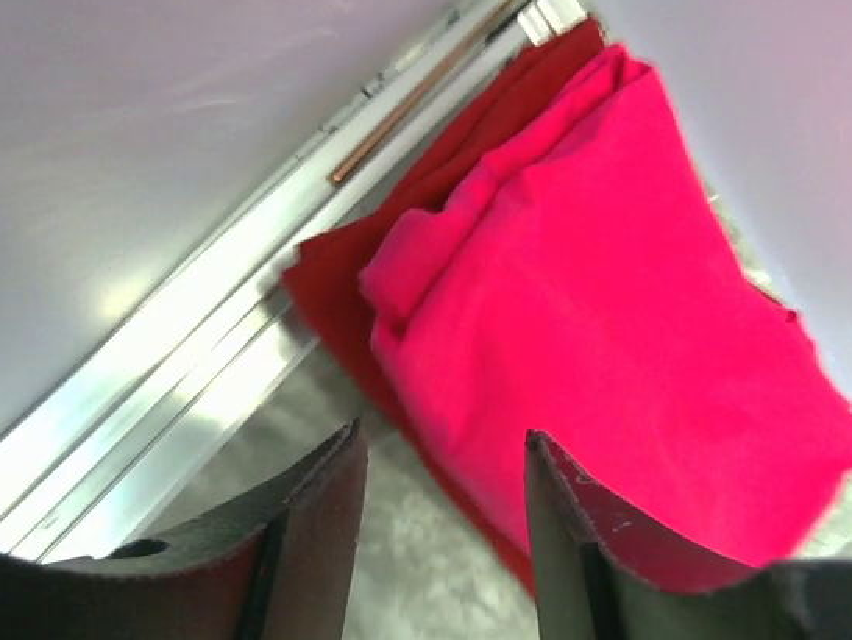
Query: Which lateral direction should the end effector move to get clear of the crimson cloth at 322,281?
Result: right
Query: Does pushing the gripper 19 cm ahead make its fingertips overshoot the crimson cloth at 322,281? (Y/N)
Result: Y
Query: Could the fingertips reach the pink cloth at 575,303 by traveling at most 29 cm in a straight line? (Y/N)
Result: Y
